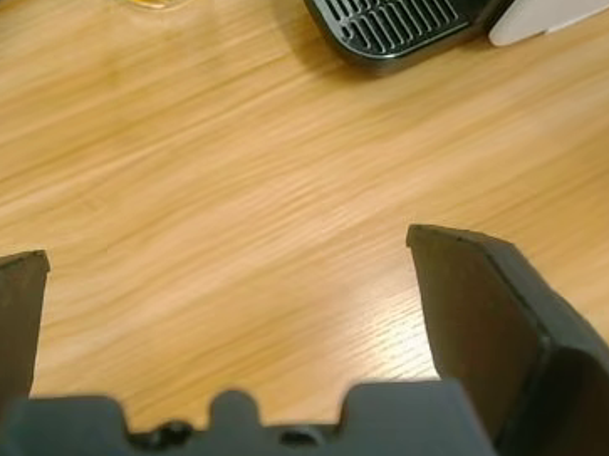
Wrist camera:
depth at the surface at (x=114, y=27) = 30.5 centimeters
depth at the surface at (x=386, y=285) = 29.1 centimeters
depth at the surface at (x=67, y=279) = 25.7 centimeters
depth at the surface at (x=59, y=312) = 25.1 centimeters
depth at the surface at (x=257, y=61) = 31.6 centimeters
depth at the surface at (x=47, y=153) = 27.5 centimeters
